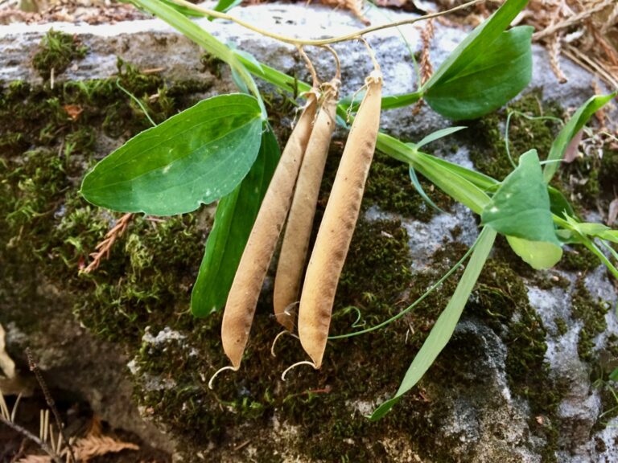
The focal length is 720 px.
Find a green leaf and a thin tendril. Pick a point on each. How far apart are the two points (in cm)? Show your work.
Green leaf: at (232, 230), depth ≈ 20.1 cm
Thin tendril: at (409, 306), depth ≈ 20.0 cm
Gap in the image plane ≈ 5.3 cm
Depth gap = 20.1 − 20.0 = 0.1 cm
Distance = √(gap in the image plane² + depth gap²) = √(5.3² + 0.1²) = 5.3 cm
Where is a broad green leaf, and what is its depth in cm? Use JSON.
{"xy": [443, 321], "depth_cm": 18.1}
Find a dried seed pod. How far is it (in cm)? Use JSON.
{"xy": [339, 225], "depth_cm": 18.0}
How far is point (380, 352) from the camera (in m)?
0.204
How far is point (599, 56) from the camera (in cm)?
27.2
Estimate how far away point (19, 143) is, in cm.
23.5
